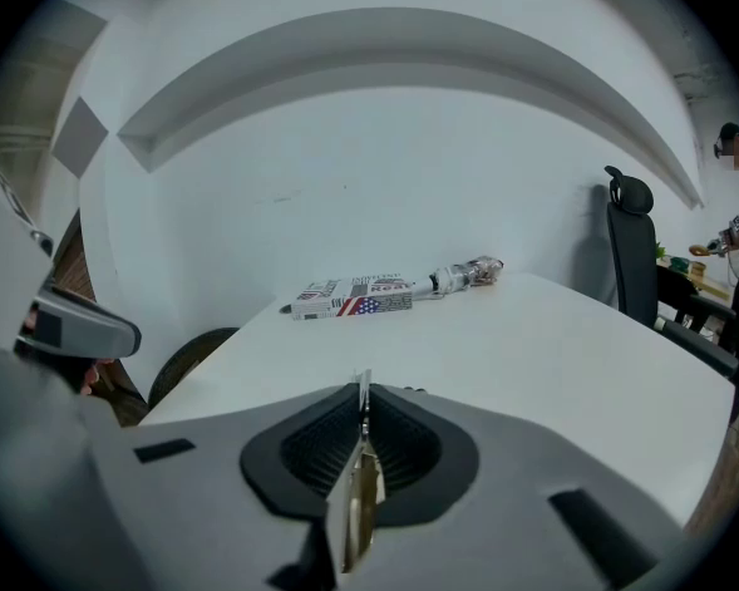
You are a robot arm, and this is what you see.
### please estimate depth for point column 235, row 383
21.5 cm.

### How far back from the lens is point column 279, row 202?
46.5 cm.

### What's the z-distance of point column 462, row 161 from the camera?
43.2 cm.

### What's farther from the viewpoint: point column 425, row 250 or point column 240, row 395?
Point column 425, row 250.

### I need the actual distance from point column 235, row 383 to point column 425, row 250, not the on-screen one.
52.1 cm.

